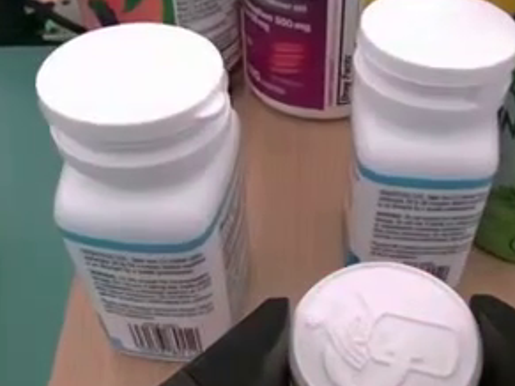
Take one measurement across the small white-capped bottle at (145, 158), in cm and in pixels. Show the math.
Real span ≈ 9.0 cm
Opposite edges: (126, 26), (174, 359)
Apparent span = √((174 − 126)² + (359 − 26)²) = 336 px
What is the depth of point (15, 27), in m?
0.518
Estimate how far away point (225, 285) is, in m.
0.150
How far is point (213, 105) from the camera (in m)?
0.122
